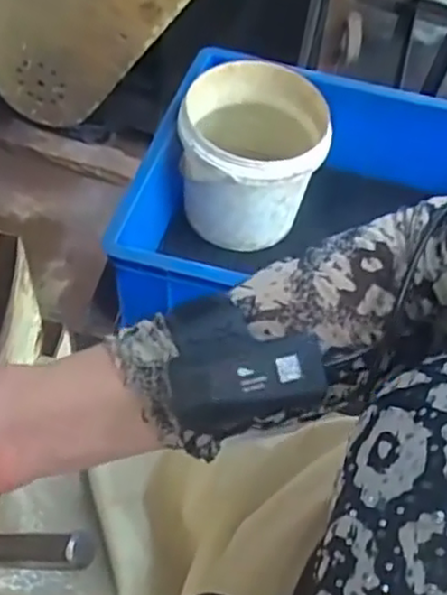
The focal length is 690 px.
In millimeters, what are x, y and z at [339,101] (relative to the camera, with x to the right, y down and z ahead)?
(137, -231, 838)

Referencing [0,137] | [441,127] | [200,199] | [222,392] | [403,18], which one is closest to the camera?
[222,392]

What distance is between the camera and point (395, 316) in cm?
34.5

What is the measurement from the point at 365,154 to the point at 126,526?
0.542m

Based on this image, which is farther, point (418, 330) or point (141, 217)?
point (141, 217)

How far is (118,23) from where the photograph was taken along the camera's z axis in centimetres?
137.3

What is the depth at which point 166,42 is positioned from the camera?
1548mm

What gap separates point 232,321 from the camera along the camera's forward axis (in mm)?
345

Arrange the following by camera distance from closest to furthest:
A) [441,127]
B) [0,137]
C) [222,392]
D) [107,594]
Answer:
[222,392], [107,594], [441,127], [0,137]

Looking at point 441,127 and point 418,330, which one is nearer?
point 418,330

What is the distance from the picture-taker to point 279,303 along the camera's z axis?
347mm

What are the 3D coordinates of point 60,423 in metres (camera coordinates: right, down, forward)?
(-0.079, 0.060, 0.329)

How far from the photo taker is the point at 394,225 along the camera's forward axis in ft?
1.163

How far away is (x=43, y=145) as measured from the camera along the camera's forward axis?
72.41 inches

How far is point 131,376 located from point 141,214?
48.6 cm

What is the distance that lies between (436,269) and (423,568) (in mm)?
163

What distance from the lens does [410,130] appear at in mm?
856

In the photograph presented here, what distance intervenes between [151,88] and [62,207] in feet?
1.192

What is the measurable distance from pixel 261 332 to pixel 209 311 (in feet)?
0.092

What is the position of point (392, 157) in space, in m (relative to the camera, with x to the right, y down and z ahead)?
(0.211, -0.174, 0.883)

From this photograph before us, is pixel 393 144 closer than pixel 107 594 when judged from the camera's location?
No

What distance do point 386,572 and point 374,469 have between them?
0.119 feet

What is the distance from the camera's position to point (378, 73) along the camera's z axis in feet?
7.298
